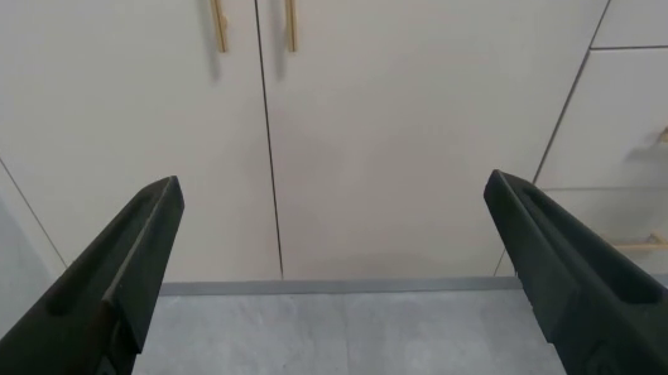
If I'm looking through this camera, how far away is the point at (390, 339) (centimeters)?
78.9 cm

Compare the depth of the point at (395, 154) and the point at (374, 57). Which is farther?
the point at (395, 154)

Tell me if the point at (202, 86) is nearer to the camera than 40 cm. (yes/no)
no

Looking at this photo, what's the depth of the point at (210, 138) (centimeters)?
55.4 cm

